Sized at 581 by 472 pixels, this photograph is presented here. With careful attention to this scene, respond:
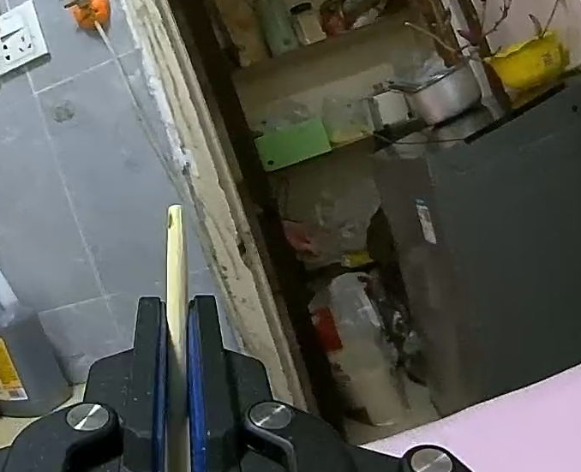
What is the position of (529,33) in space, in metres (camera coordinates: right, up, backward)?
(0.704, 0.531, -1.306)

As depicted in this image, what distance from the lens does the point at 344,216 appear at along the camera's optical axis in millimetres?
1952

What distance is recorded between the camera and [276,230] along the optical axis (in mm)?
1503

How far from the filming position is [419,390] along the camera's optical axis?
1761mm

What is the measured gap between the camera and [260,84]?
1.953 meters

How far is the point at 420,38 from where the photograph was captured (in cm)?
185.5

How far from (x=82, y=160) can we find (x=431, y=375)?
4.338 ft

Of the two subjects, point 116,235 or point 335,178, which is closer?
point 116,235

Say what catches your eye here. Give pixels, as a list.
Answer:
- pale wooden stick handle (176, 286)

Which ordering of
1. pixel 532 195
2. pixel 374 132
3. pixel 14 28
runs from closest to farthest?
pixel 14 28 < pixel 532 195 < pixel 374 132

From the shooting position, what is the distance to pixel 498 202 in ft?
3.425

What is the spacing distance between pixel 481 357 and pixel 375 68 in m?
1.235

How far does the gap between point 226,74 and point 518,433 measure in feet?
4.634

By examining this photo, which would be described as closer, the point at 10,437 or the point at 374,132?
the point at 10,437

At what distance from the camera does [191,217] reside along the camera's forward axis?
680 mm

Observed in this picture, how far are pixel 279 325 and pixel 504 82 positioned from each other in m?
0.838

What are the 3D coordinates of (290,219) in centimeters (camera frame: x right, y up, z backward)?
(0.2, 5.8, -191.5)

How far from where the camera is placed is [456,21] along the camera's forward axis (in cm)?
175.5
